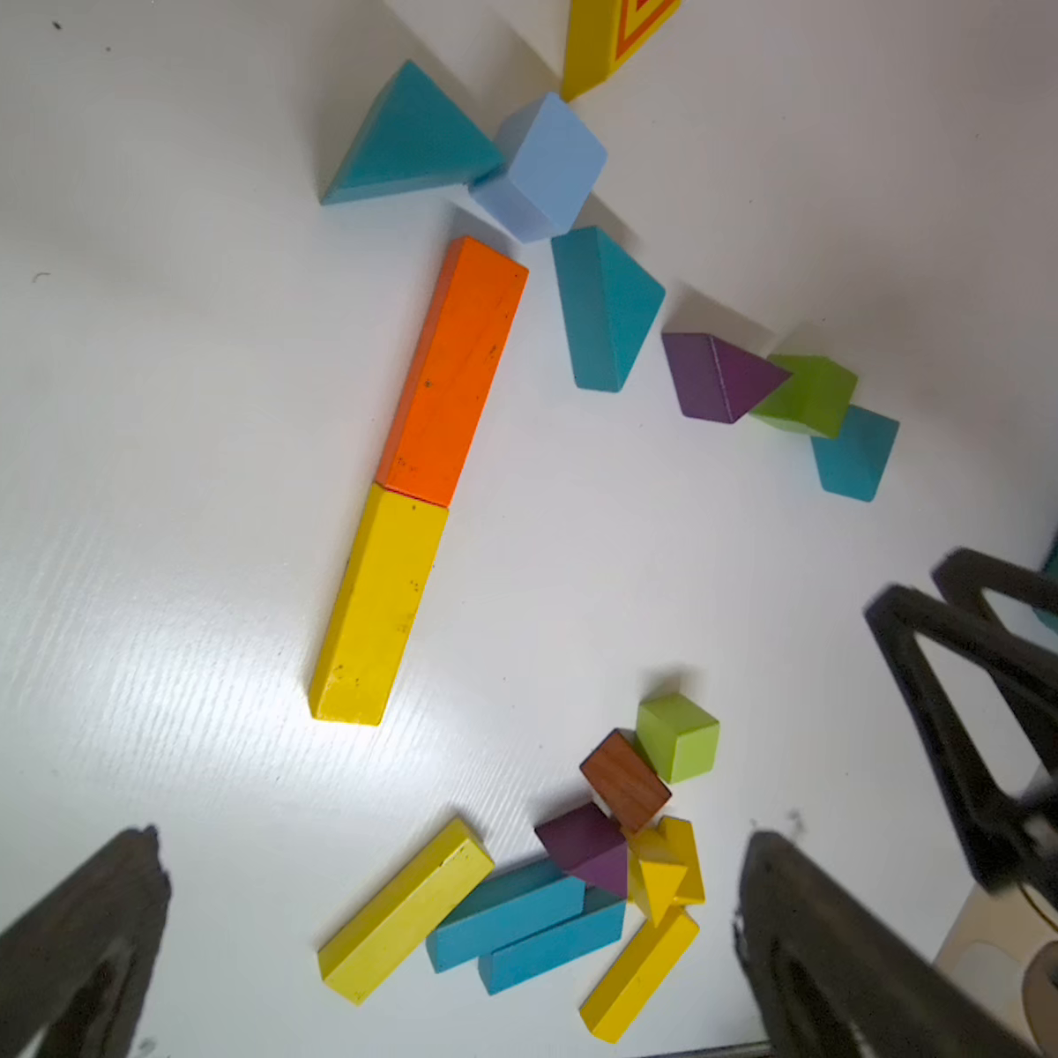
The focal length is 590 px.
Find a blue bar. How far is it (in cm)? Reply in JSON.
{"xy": [591, 931], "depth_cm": 33.6}
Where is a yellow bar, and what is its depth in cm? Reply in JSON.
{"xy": [444, 872], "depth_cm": 28.1}
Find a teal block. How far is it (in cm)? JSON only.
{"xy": [608, 292], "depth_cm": 21.8}
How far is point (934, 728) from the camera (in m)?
0.177
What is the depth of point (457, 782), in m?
0.286
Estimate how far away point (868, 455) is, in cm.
30.3
